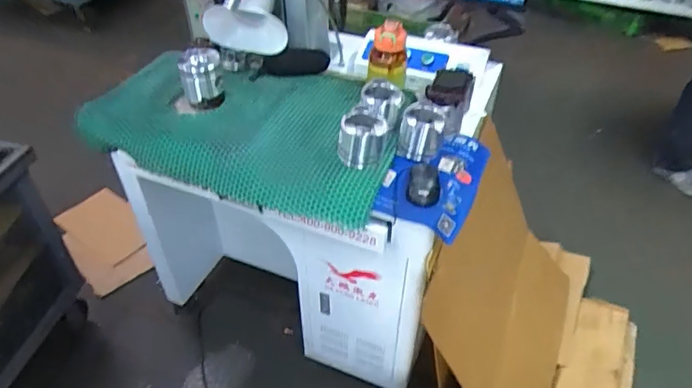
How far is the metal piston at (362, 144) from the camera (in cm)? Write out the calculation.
Edges: (361, 112), (361, 169)
True size ≈ 11.5 cm
Size in the image = 169 − 112 = 57 px
Focal length ≈ 500 px
Distance from the camera = focal length × true size ÷ size in the image = 500 × 11.5 ÷ 57 = 100.9 cm
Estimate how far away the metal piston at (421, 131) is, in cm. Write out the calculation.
Edges: (419, 101), (419, 161)
True size ≈ 12.7 cm
Size in the image = 161 − 101 = 60 px
Distance from the camera = focal length × true size ÷ size in the image = 500 × 12.7 ÷ 60 = 105.8 cm
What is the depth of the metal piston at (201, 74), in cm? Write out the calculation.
Edges: (201, 47), (201, 110)
True size ≈ 14.4 cm
Size in the image = 110 − 47 = 63 px
Distance from the camera = focal length × true size ÷ size in the image = 500 × 14.4 ÷ 63 = 114.3 cm
